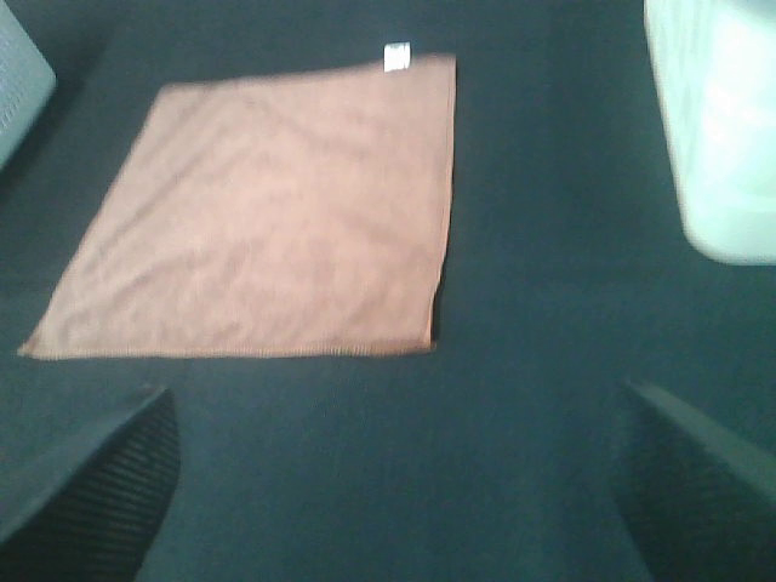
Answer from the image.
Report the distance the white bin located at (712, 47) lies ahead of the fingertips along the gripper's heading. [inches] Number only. 8.8
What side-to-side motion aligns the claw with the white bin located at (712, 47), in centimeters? right by 16.7
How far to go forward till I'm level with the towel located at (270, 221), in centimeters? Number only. 39.3
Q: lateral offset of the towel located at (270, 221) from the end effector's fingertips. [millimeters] left by 91
